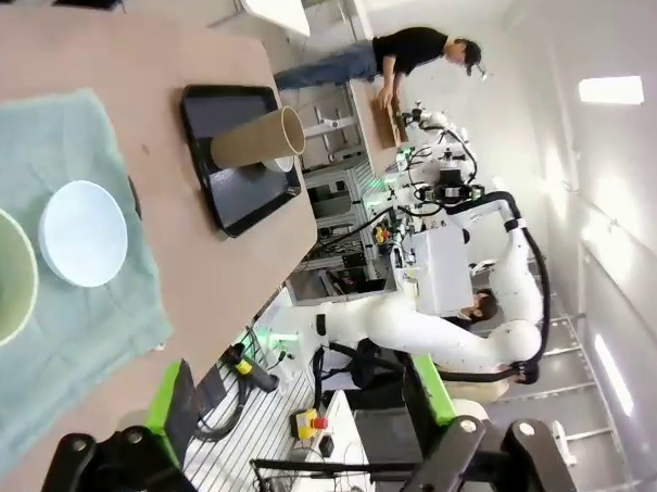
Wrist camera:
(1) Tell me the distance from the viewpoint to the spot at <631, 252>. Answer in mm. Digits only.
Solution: 2446
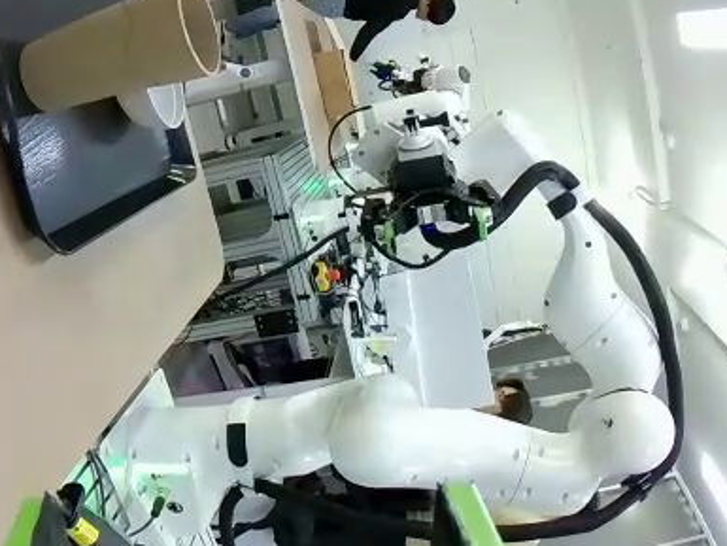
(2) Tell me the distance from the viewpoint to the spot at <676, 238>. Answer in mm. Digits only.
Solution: 3771
